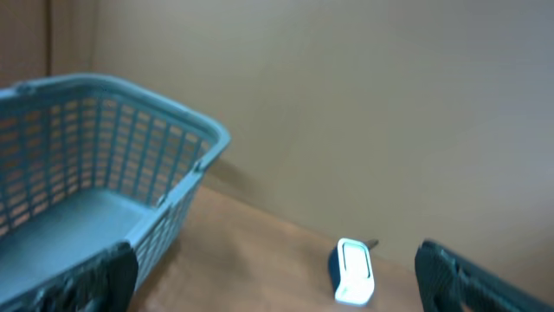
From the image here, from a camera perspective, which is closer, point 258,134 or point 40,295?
point 40,295

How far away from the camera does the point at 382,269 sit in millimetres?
796

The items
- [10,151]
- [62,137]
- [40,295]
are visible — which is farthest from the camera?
[62,137]

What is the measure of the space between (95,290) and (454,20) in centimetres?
67.1

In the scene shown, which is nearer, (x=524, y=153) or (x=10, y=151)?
(x=10, y=151)

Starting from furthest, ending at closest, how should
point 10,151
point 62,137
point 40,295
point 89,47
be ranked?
point 89,47 > point 62,137 > point 10,151 > point 40,295

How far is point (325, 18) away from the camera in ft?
1.869

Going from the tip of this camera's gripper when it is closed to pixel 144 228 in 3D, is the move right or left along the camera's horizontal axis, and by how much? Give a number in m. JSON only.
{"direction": "left", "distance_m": 0.147}

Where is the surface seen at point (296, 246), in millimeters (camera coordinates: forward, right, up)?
(751, 49, -240)

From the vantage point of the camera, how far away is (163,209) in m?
0.342

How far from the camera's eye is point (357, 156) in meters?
0.690

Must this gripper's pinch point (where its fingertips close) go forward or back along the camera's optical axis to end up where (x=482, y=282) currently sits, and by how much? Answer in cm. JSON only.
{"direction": "back", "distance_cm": 2.9}

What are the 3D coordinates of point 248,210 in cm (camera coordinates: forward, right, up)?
(80.5, -8.4, -15.2)

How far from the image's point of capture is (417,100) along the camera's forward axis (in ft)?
2.003

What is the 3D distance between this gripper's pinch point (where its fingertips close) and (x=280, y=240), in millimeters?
678

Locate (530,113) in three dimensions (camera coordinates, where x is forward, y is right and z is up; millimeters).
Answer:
(584, 530, 92)

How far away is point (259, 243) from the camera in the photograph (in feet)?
2.332

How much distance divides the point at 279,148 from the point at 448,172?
41.3 cm

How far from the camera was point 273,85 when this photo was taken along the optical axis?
647 mm

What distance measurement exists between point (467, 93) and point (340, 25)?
30.4 cm

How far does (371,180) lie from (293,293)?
0.330 meters

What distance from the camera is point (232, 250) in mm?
660

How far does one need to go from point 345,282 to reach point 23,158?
654mm

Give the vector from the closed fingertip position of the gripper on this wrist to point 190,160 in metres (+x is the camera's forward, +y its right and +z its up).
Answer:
(0.472, -0.175, 0.026)

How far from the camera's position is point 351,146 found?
26.80 inches

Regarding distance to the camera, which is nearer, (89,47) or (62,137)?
(62,137)

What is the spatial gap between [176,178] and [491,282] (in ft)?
1.944
